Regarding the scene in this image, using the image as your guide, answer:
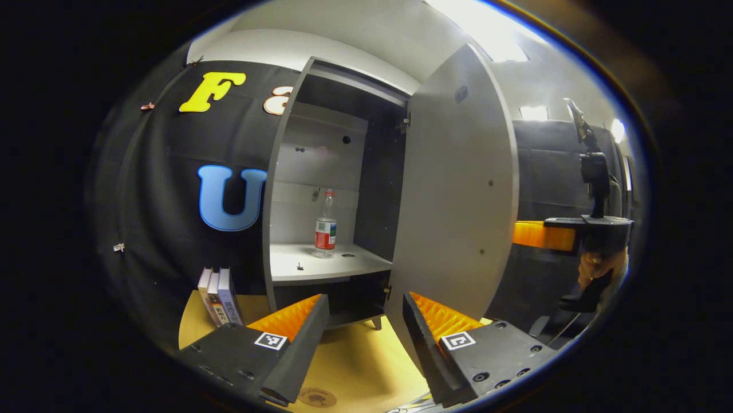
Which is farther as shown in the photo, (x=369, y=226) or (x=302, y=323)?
(x=369, y=226)

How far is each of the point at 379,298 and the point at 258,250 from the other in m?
0.56

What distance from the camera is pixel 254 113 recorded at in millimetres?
637

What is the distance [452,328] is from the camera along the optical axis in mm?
81

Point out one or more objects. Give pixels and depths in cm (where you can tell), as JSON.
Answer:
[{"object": "coaster", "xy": [316, 397]}, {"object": "cabinet shelf", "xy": [320, 265], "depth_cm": 46.2}, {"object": "bottle", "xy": [325, 230], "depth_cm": 53.3}]

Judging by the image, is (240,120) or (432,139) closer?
(432,139)

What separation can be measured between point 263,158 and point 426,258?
0.77 metres

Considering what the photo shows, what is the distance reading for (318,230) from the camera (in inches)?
21.17

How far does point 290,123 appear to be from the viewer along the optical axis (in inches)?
23.47

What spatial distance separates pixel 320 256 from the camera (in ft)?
1.75

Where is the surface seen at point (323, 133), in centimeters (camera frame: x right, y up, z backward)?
(-17.3, 34.1, -67.1)

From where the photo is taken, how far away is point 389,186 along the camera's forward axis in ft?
1.95

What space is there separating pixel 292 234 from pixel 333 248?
198 millimetres

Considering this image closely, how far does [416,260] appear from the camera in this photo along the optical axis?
1.405 ft

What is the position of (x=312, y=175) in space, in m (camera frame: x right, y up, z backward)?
(-0.203, 0.141, -0.670)

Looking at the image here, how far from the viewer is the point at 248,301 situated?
59.9cm

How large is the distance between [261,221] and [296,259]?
0.35m

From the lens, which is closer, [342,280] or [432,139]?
[432,139]
